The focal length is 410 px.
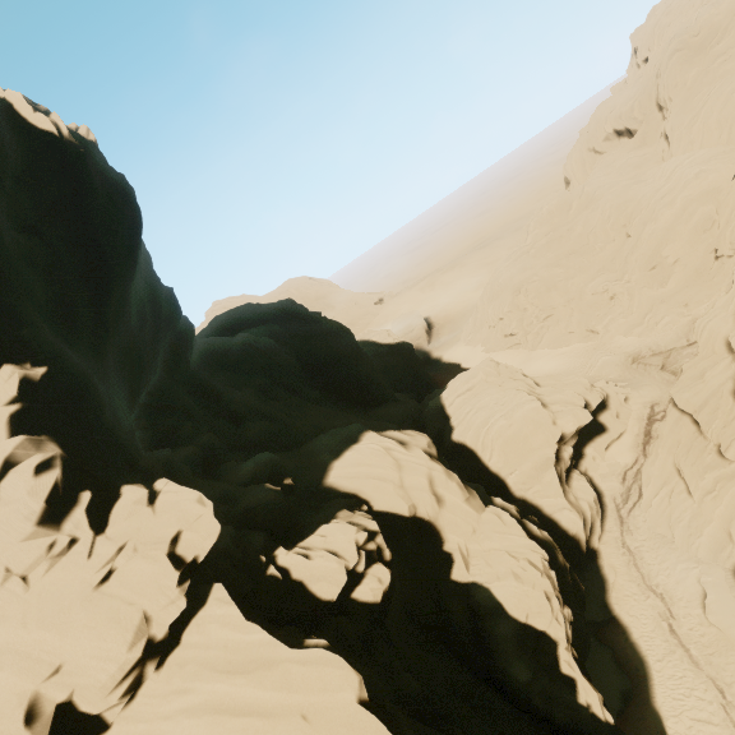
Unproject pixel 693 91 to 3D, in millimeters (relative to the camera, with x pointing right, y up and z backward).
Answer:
(39068, 33178, -48490)

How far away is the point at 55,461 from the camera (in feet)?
41.5

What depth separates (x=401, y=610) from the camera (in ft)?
59.3

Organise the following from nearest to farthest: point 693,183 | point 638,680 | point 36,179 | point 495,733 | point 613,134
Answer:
point 495,733 → point 36,179 → point 638,680 → point 693,183 → point 613,134

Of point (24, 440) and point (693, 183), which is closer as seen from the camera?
point (24, 440)

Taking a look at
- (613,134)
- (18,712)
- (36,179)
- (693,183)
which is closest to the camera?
(18,712)

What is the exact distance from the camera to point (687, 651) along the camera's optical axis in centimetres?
2302

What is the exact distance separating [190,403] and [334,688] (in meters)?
19.1

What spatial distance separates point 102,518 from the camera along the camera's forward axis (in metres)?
13.5

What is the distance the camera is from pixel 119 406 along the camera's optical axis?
57.7ft

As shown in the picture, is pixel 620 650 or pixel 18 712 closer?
pixel 18 712

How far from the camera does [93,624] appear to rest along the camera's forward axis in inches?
453

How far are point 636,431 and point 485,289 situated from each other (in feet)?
103

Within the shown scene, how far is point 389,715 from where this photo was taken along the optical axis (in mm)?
10832

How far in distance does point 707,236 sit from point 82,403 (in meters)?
55.9

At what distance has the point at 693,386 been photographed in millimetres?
27105

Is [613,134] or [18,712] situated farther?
[613,134]

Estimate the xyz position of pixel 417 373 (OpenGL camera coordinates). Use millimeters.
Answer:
(7570, -799, -61745)

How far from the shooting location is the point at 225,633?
11.9 m

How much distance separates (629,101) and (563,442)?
183 ft

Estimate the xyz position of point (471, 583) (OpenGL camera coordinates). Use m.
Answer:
(4.94, -10.28, -19.73)

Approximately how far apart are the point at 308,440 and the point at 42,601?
1570 centimetres

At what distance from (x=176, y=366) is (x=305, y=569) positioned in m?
18.5
